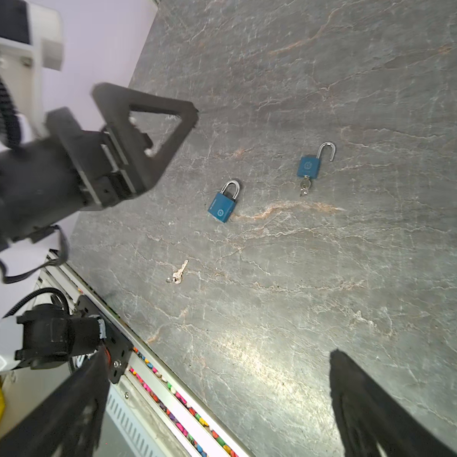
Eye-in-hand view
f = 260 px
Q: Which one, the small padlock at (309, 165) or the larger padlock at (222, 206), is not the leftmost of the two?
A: the small padlock
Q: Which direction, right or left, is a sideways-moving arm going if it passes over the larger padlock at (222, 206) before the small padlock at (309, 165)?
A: right
